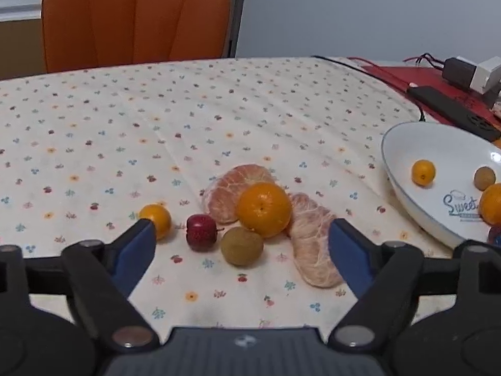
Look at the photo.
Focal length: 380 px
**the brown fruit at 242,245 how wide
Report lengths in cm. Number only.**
2.8

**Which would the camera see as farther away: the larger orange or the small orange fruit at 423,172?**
small orange fruit

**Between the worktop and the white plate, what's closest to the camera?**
worktop

